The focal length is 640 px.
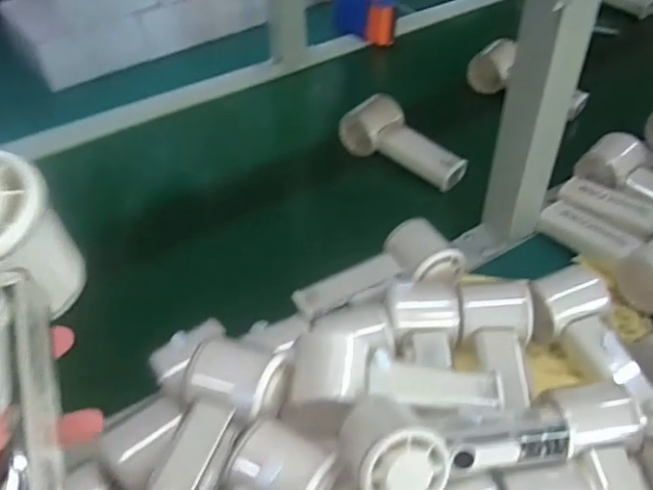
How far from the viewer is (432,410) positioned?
1.399ft

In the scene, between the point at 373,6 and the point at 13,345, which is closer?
the point at 13,345

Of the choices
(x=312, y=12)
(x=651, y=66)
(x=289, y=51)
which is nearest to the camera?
(x=289, y=51)

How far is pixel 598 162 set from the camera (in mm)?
673

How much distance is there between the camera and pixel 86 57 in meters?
0.894

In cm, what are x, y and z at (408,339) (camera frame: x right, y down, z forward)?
(6.7, 7.7, 51.6)

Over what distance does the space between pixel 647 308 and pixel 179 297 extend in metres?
0.526

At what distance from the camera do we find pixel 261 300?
0.806 metres

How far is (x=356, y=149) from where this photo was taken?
76.1 centimetres

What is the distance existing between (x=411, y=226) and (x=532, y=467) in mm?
248

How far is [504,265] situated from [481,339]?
176mm

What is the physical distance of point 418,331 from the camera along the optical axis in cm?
51.8

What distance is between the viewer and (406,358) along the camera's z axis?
0.511 meters

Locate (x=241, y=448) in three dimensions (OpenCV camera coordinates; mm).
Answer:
(-55, 133, 411)

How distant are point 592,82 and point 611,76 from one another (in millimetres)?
47

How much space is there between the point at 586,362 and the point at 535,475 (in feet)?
0.450

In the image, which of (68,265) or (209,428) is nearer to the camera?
(68,265)

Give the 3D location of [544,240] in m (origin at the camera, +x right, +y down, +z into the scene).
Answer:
(0.226, -0.005, 0.659)

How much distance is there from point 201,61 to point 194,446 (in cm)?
73.2

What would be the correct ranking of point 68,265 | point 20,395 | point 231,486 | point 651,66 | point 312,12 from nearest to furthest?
point 20,395 < point 68,265 < point 231,486 < point 312,12 < point 651,66

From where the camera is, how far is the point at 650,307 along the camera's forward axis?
566 mm

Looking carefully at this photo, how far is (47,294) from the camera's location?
262mm

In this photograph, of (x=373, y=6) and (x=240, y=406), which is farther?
(x=373, y=6)
